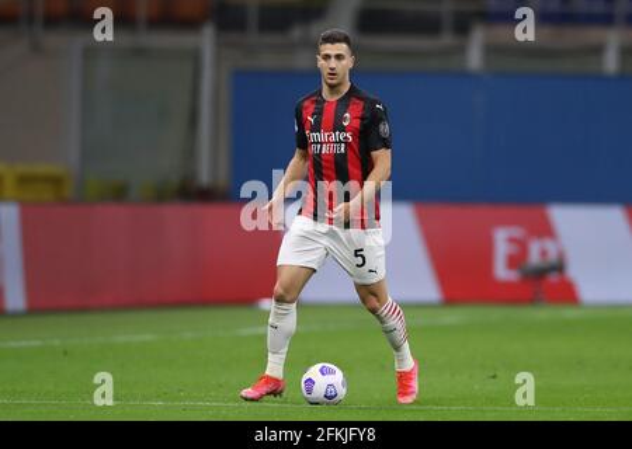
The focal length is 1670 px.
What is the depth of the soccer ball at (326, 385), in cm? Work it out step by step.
Endpoints: (300, 383), (346, 383)
Real size ≈ 30.0 cm
Size in the image = 346 − 300 = 46 px
Depth = focal length × real size ÷ size in the image = 1670 × 30.0 ÷ 46 = 1089.1 cm
